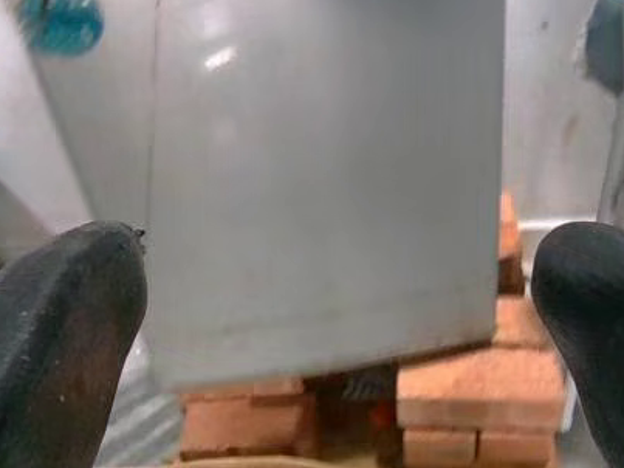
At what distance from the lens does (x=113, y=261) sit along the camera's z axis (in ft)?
0.290

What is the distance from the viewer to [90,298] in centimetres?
7.8

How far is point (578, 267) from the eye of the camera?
0.294 feet

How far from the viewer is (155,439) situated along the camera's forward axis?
1023mm

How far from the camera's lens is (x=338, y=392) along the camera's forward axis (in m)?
1.031

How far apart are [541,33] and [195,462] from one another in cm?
83.7

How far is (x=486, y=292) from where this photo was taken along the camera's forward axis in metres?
0.804

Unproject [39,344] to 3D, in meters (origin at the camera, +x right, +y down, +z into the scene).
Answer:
(-0.029, 0.012, 0.066)

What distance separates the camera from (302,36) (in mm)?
590

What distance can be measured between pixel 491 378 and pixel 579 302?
76.7 centimetres

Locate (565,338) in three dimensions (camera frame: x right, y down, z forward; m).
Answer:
(0.038, 0.016, 0.094)

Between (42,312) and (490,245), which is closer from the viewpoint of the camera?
(42,312)

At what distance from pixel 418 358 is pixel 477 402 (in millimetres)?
95

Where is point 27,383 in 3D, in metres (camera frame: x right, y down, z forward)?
(-0.029, 0.015, 0.063)

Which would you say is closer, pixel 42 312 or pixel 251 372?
pixel 42 312

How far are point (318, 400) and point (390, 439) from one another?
0.124m

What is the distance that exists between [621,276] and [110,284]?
0.220ft

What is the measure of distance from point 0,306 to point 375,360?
32.35 inches

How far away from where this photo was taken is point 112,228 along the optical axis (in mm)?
94

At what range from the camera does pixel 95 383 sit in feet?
0.268
